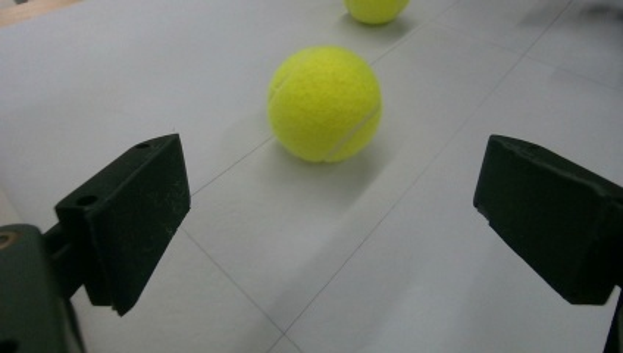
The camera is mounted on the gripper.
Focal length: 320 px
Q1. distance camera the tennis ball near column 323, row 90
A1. 15.7 cm

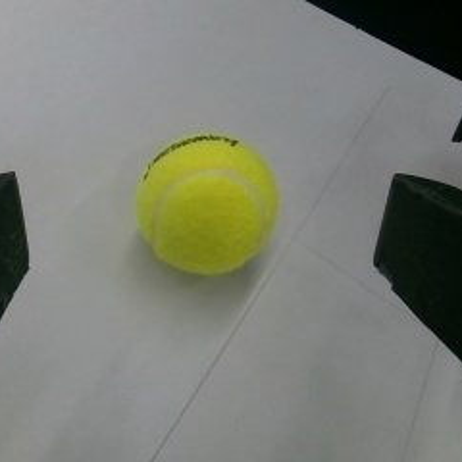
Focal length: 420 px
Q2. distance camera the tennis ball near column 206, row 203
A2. 17.0 cm

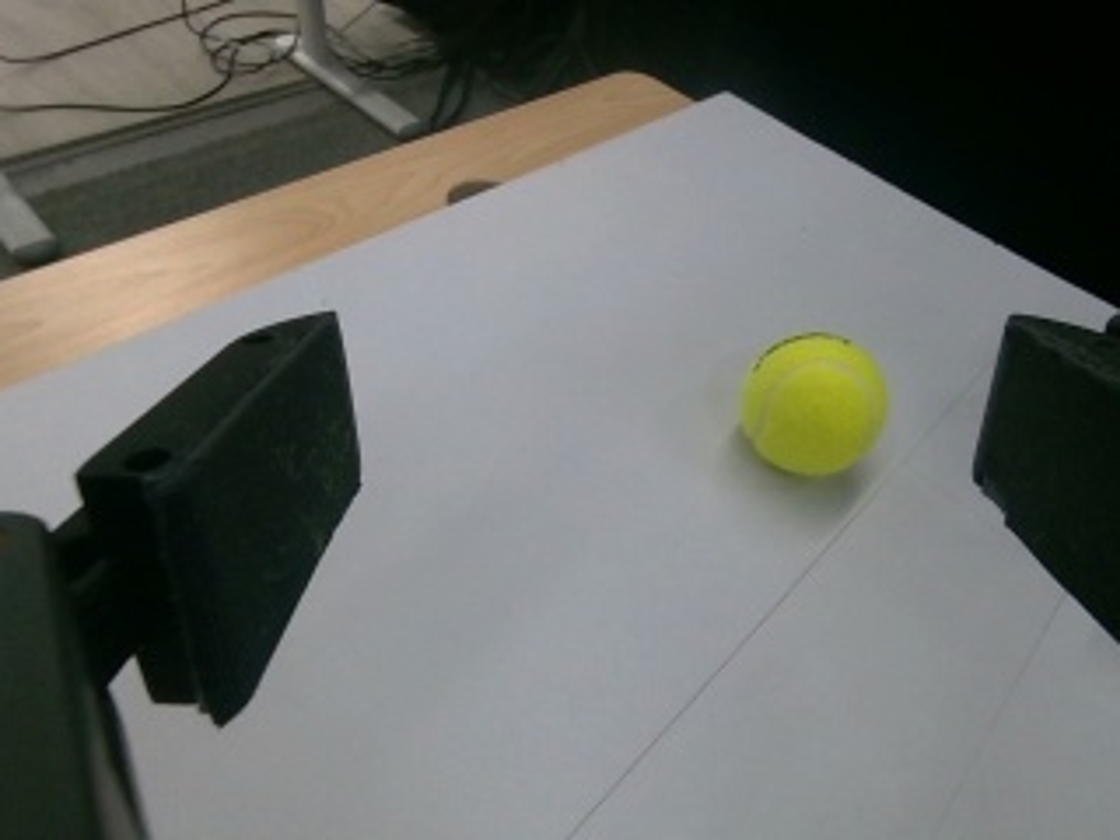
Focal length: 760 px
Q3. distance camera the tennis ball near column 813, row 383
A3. 32.7 cm

